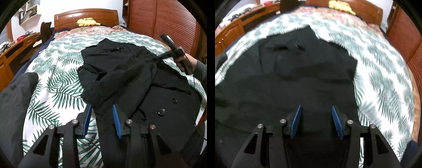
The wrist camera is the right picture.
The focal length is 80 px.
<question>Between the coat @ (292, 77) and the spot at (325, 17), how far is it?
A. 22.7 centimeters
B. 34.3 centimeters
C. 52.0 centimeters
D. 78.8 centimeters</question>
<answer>D.</answer>
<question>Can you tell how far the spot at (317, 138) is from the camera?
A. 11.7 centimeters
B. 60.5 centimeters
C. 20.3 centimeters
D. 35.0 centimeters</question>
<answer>A.</answer>
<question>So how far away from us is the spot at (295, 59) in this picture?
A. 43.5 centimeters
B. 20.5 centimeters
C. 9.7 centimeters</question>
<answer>B.</answer>
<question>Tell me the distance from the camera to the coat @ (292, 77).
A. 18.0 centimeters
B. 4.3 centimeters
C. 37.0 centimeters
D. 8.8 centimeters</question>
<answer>A.</answer>
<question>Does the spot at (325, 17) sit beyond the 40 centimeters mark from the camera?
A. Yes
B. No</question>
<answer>A.</answer>
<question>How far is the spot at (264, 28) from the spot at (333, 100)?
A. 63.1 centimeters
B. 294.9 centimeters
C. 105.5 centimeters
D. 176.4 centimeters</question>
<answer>A.</answer>
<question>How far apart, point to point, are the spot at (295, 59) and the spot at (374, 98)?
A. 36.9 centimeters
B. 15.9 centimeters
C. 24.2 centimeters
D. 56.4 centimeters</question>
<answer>C.</answer>
